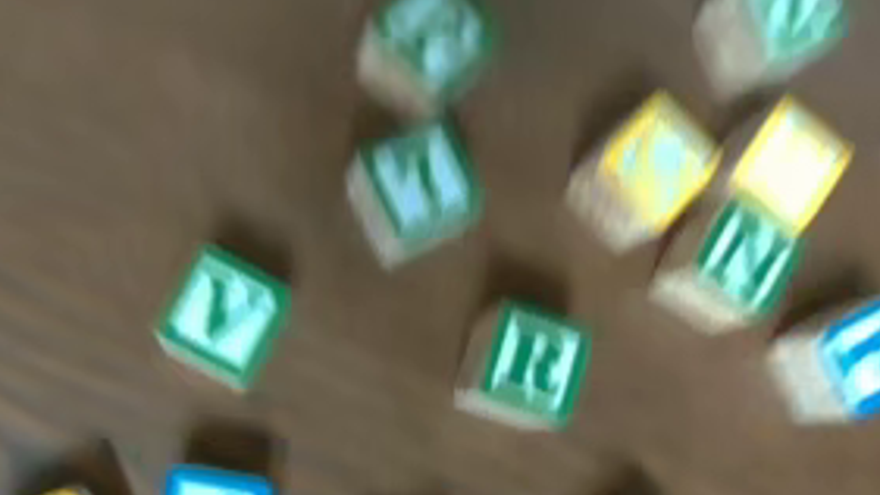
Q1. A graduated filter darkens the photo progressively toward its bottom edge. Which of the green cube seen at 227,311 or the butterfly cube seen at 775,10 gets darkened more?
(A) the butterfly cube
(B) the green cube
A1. (B) the green cube

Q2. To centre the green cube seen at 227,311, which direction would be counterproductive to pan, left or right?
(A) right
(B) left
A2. (A) right

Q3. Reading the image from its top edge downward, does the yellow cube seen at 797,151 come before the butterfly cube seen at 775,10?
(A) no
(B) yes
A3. (A) no

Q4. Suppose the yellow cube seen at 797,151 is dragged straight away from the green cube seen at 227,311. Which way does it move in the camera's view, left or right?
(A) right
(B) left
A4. (A) right

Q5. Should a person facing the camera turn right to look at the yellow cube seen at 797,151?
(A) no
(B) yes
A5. (A) no

